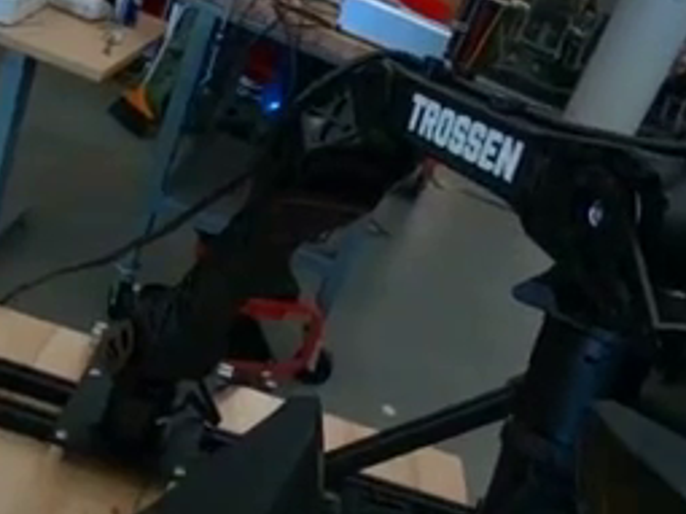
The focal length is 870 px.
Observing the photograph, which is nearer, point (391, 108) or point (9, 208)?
point (391, 108)

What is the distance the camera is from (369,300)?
11.258 feet

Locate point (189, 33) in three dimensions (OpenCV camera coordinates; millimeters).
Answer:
(-446, -652, 2608)

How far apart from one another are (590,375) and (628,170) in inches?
3.36

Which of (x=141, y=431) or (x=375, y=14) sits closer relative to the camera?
(x=141, y=431)

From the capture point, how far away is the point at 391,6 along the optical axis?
2573 mm

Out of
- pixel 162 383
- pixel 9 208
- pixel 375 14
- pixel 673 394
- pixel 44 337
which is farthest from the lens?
pixel 9 208

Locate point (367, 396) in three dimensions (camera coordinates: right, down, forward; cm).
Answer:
(8.0, 45.0, 278.2)

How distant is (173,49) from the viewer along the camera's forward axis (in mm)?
2814

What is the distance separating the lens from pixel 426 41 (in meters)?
2.61

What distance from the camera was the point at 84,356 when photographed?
0.93 m

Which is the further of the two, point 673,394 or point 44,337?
point 44,337

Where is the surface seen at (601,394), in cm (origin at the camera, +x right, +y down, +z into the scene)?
(10.8, 5.7, 35.7)

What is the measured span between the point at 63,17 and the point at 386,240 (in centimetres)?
192.0

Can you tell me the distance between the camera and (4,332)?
91.4 centimetres

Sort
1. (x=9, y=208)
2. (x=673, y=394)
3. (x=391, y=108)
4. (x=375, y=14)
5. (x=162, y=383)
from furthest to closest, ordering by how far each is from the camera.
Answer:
(x=9, y=208) > (x=375, y=14) > (x=162, y=383) > (x=391, y=108) > (x=673, y=394)

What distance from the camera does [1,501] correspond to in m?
0.71

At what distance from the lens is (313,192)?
551 mm

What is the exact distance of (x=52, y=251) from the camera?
300.5cm

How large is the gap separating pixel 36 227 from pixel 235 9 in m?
1.16

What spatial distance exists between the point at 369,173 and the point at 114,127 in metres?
3.92

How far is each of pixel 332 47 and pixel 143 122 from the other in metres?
2.17

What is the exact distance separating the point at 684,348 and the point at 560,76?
5.75 meters
